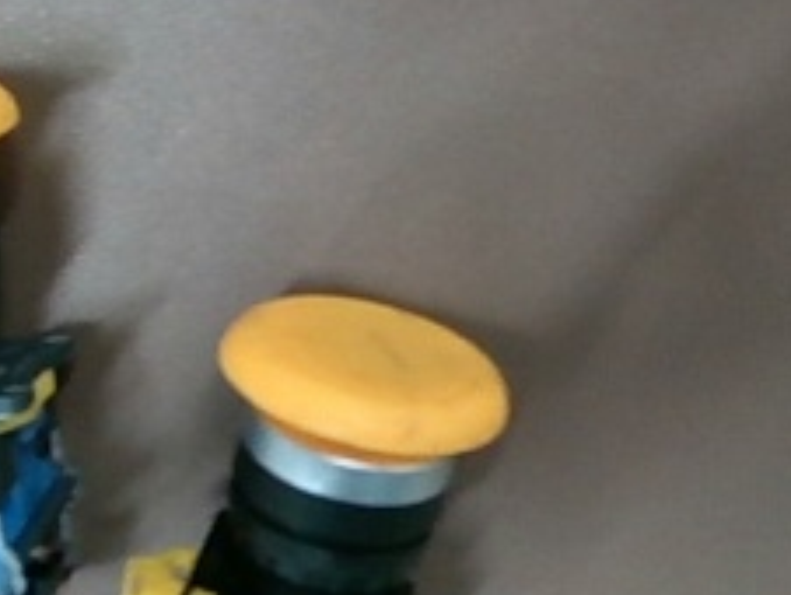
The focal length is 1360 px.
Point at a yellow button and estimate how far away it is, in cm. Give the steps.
Pixel: (372, 379)
Edge pixels: (220, 348), (504, 409)
Size in pixels = √((504 - 220)² + (409 - 348)²) = 290 px
Real size ≈ 3.8 cm
Distance = focal length · real size / size in pixels = 1360 · 3.8 / 290 = 17.8 cm
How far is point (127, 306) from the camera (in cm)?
20.1
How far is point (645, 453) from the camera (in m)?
0.205
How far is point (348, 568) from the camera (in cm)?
17.6
